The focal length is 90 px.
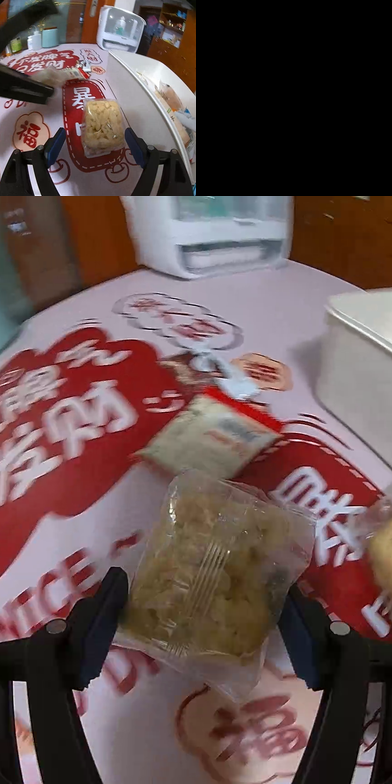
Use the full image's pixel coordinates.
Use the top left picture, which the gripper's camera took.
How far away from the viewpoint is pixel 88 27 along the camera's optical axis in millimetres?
510

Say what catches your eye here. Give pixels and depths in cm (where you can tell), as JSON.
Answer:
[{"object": "clear-wrapped puffed-rice cake", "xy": [102, 125]}, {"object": "white bin", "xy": [133, 93], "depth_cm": 14.5}]

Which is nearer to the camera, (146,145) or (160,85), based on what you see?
(146,145)

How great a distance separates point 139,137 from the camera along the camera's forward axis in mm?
134

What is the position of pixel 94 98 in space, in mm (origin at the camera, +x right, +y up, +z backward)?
(-8, -2, -204)

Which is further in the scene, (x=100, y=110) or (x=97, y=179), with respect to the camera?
(x=100, y=110)

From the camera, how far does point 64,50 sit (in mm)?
426

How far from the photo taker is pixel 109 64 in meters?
0.222

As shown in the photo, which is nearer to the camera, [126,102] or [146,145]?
[146,145]

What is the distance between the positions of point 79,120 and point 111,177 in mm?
113

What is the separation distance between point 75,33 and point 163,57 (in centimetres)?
176.4

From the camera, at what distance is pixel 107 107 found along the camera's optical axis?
0.153 metres

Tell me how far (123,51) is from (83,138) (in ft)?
0.780

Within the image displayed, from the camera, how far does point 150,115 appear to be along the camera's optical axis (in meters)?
0.109

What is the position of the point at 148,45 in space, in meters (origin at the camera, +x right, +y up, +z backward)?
(1.537, 1.611, -2.166)

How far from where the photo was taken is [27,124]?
0.129 metres

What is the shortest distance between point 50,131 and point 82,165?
0.077 m

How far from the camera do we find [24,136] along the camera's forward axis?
0.112 metres
